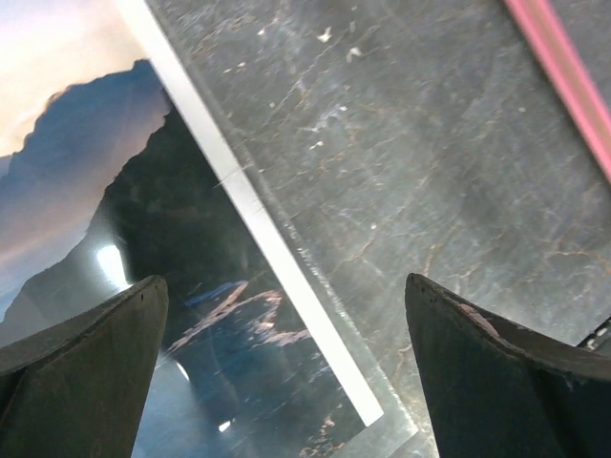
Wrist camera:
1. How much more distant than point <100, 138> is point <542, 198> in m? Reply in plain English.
About 0.124 m.
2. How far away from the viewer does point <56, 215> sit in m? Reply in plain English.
Its depth is about 0.241 m.
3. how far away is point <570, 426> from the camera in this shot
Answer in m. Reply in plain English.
I'd estimate 0.063 m.
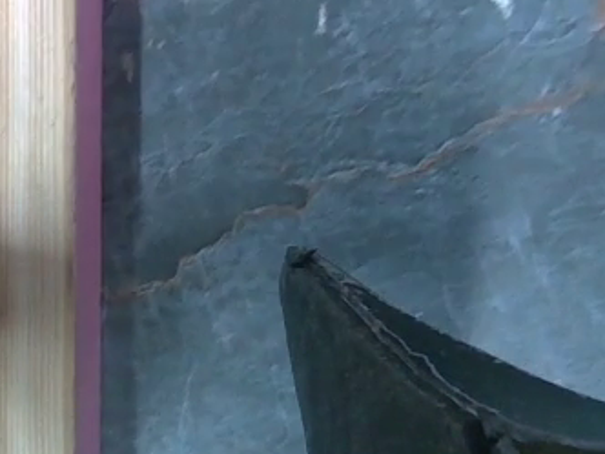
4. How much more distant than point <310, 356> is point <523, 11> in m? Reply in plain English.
About 0.022 m.
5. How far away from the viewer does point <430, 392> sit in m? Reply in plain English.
Its depth is about 0.088 m.
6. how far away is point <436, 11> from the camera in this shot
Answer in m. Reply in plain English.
I'd estimate 0.156 m.
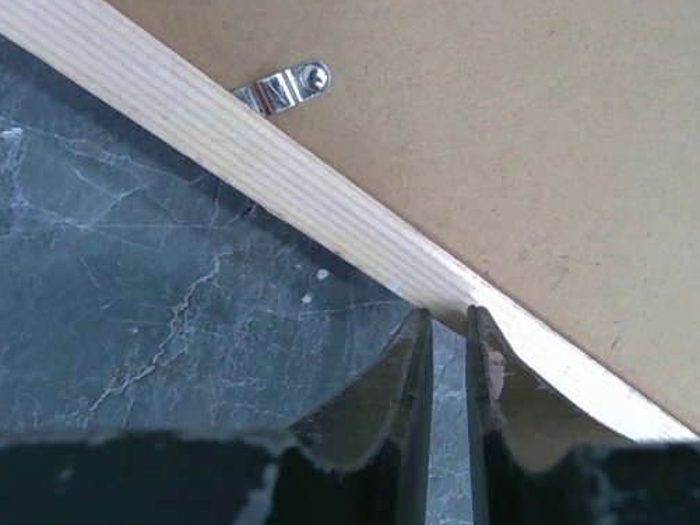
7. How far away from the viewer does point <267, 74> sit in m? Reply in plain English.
Its depth is about 0.136 m.
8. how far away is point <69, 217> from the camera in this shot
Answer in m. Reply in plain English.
I'd estimate 0.143 m.
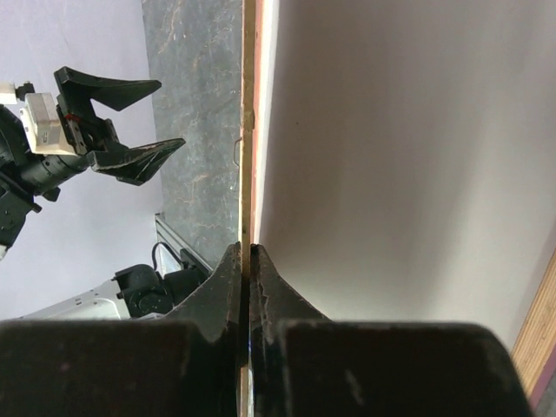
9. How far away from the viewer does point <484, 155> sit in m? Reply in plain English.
Its depth is about 0.227 m.
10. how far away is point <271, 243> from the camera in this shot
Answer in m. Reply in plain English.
I'd estimate 0.457 m.
